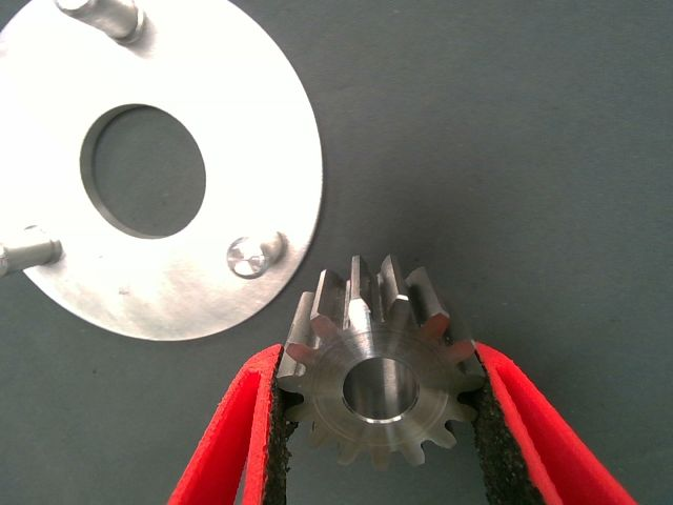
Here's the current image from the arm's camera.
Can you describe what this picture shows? A gripper with red and black fingers holds a toothed metal gear over a dark surface, beside a round silver plate with a hole in the middle and metal pegs sticking up from it.
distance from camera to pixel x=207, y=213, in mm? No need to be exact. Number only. 147
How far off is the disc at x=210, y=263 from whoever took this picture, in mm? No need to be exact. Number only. 152
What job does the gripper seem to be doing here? It seems to be picking up or moving a metal gear, perhaps to fit it onto one of the plate's pegs.
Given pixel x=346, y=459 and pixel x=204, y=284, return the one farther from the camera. pixel x=204, y=284
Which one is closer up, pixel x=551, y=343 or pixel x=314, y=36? pixel x=314, y=36
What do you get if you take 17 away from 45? Taking 17 away from 45 leaves 28.
